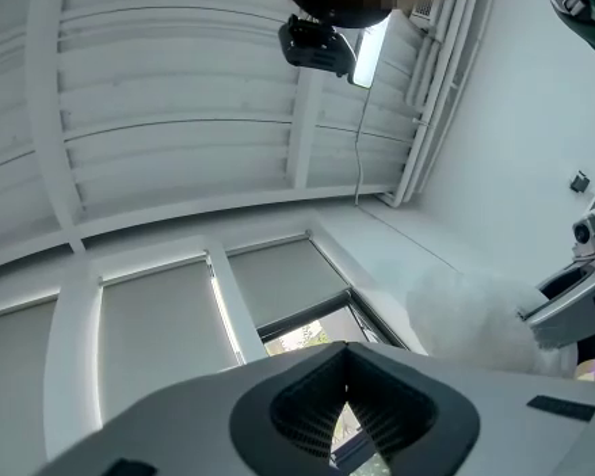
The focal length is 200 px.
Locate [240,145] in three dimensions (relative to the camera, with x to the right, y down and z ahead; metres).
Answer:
(-0.424, -0.658, 1.429)

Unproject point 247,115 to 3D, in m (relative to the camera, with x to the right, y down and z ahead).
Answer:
(-0.371, -0.836, 1.322)

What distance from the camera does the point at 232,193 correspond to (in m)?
1.462

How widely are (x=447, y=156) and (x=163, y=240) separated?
2.770 metres

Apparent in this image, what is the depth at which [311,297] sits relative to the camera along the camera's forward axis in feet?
4.199

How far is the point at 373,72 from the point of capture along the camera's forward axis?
1157 millimetres

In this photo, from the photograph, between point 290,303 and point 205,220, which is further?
point 205,220

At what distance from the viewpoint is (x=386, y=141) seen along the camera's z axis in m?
1.969

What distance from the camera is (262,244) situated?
5.256ft

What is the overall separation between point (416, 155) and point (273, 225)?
165.5cm

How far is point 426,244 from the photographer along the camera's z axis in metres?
1.544

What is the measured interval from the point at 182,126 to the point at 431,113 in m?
2.111

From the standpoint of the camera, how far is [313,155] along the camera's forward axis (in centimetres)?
172.9

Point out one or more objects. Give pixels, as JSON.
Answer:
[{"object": "duster", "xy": [466, 313]}]

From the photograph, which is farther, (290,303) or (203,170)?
(203,170)

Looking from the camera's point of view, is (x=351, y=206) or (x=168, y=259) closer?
(x=168, y=259)

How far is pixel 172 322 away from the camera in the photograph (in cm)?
102.8

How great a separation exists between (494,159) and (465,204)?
22.52 inches
